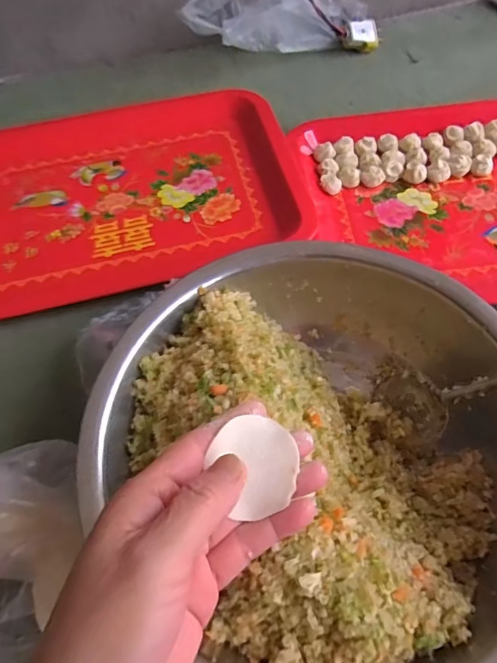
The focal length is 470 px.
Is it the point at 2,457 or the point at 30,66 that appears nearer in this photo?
the point at 2,457

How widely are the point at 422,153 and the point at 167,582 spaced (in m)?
0.482

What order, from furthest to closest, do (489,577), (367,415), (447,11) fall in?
(447,11), (367,415), (489,577)

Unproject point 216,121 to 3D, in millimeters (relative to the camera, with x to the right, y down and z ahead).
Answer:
(-38, -249, 552)

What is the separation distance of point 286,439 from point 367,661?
11.2 centimetres

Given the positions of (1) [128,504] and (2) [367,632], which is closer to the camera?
(1) [128,504]

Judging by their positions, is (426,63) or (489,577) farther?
(426,63)

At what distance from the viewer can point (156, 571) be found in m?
0.169

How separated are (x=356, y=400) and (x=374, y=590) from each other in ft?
0.442

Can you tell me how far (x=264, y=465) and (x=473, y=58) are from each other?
0.640 meters

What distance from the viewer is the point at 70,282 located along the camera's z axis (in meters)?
0.443

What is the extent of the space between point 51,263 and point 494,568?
1.415 feet

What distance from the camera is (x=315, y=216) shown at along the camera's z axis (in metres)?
0.448

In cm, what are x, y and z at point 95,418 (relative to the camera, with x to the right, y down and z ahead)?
(-9.4, 5.3, 29.6)

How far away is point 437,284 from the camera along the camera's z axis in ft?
1.086

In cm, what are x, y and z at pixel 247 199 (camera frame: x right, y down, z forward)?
(-0.1, -13.7, 48.9)

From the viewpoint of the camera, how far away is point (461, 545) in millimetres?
281

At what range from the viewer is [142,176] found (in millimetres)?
520

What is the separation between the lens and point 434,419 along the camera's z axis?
0.325 metres

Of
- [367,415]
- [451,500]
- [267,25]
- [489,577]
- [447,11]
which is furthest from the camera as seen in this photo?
[447,11]

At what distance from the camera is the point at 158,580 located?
0.167m

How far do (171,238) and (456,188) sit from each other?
0.987 ft

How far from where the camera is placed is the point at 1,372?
390 millimetres
